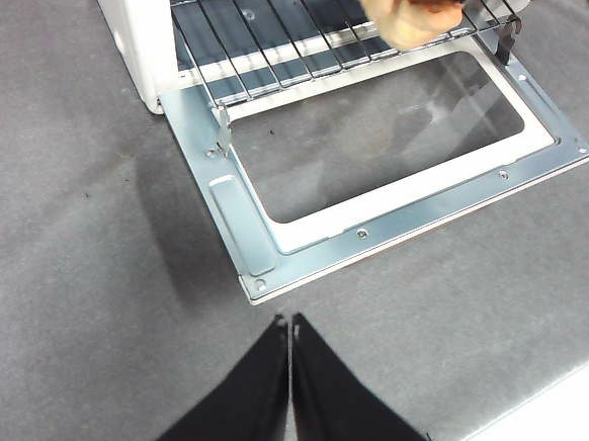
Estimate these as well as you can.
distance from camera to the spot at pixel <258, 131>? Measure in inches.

14.7 in

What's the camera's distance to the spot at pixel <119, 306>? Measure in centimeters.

29.9 cm

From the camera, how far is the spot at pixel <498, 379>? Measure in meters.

0.316 m

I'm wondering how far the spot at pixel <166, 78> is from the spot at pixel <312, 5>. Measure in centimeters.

16.3 cm

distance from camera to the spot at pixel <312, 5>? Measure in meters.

0.401 m

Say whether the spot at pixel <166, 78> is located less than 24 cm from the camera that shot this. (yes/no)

No

